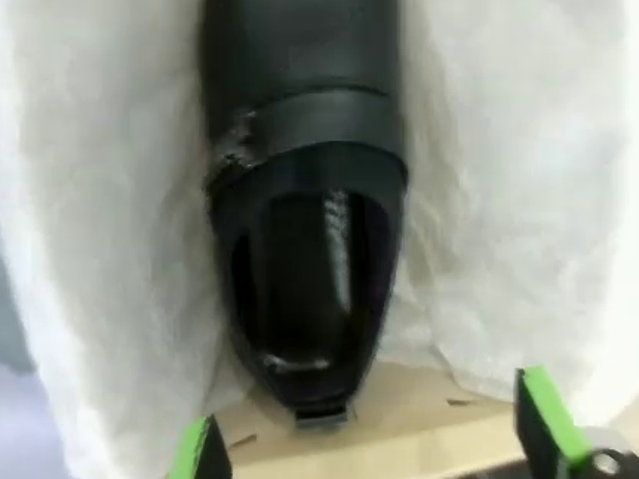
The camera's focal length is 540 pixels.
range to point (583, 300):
200 millimeters
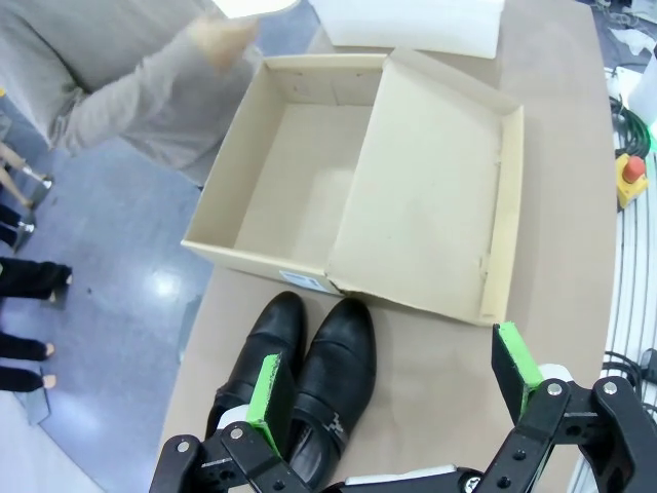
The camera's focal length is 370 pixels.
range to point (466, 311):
441 millimeters
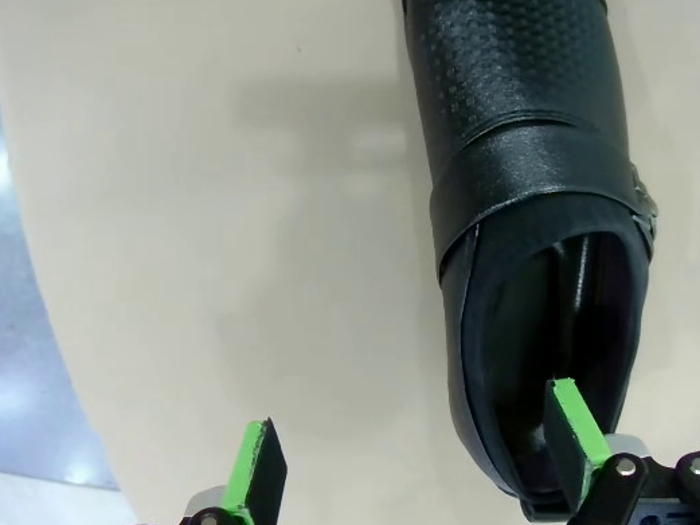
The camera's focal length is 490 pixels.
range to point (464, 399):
165 millimeters
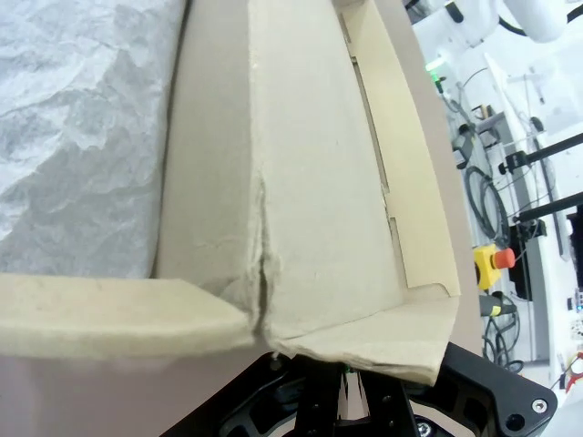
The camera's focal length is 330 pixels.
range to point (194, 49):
123 millimeters
